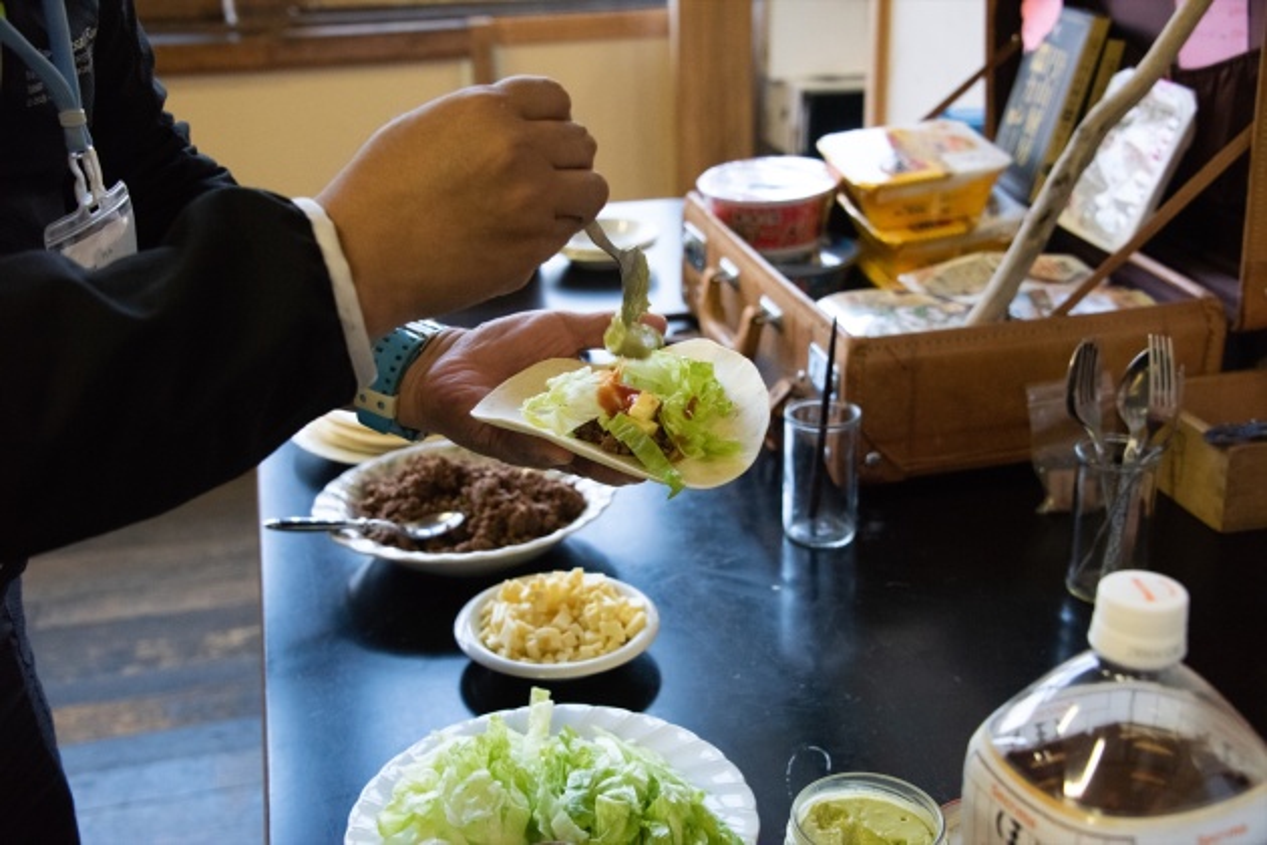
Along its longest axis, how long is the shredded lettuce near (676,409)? Roughly 0.12m.
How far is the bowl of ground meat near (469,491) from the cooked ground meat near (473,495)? Roughly 0.01m.
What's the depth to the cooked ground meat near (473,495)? Roughly 1.43m.
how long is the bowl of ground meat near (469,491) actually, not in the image Roughly 0.19m.
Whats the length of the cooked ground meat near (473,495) Roughly 0.15m.
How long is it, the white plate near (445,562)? Roughly 0.19m.
